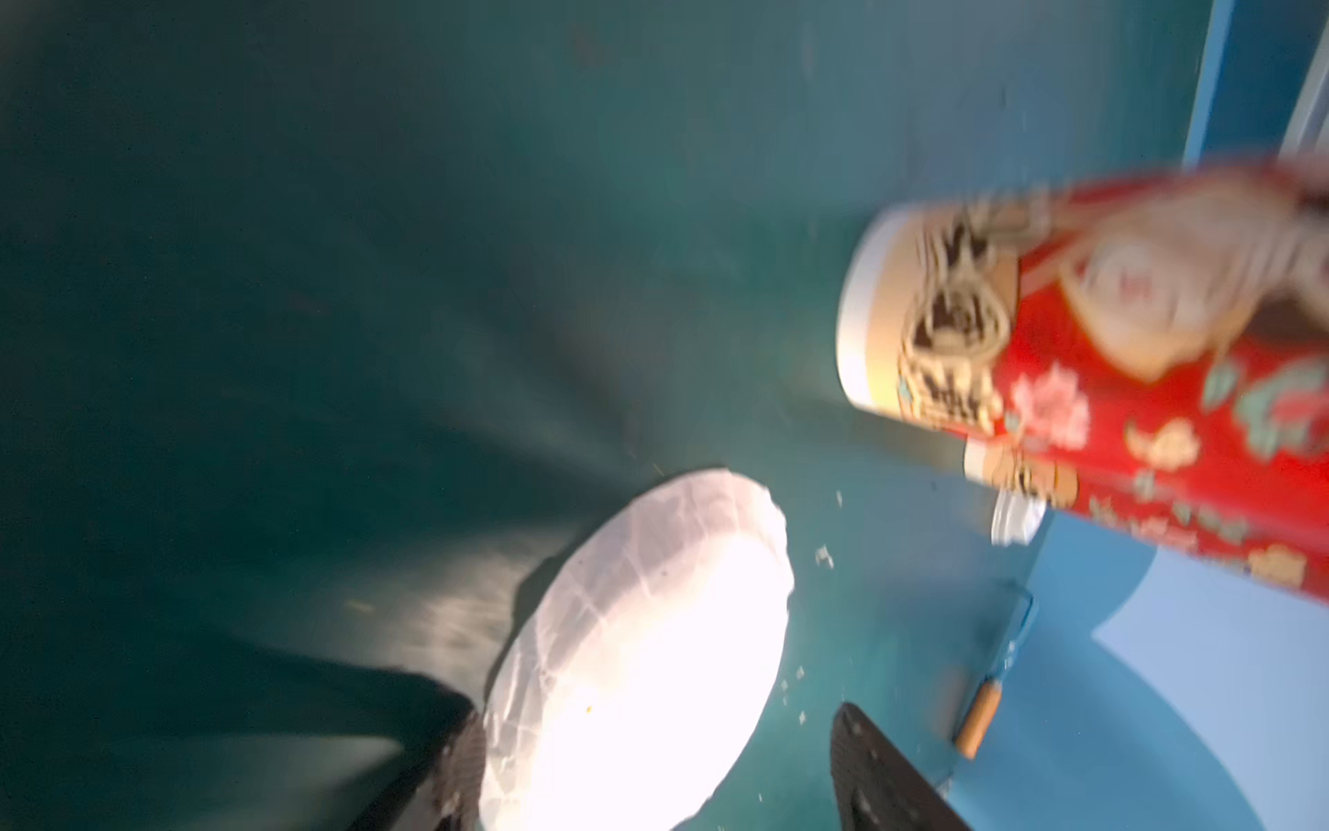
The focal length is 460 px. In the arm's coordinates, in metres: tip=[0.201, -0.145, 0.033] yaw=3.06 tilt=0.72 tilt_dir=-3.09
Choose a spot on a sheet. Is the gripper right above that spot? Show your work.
Sheet: pixel (640, 647)
Going straight down, the gripper lands at: (609, 662)
Gap right in the picture ≈ 0.008 m
Gap up in the picture ≈ -0.001 m
Picture right, in the arm's axes = (cos(yaw), sin(yaw)) = (cos(3.06), sin(3.06)) = (-0.997, 0.082)
Picture up, in the arm's axes = (-sin(yaw), cos(yaw)) = (-0.082, -0.997)
Move = gap right × picture right + gap up × picture up = 0.008 × (-0.997, 0.082) + (-0.001) × (-0.082, -0.997) = (-0.008, 0.002) m
Goal = tip + move = (0.201, -0.145) + (-0.008, 0.002) = (0.193, -0.143) m
Distance to move = √((-0.008)² + 0.002²) = 0.008 m
Lined up (within 0.02 m)? 0.008 < 0.02, so yes
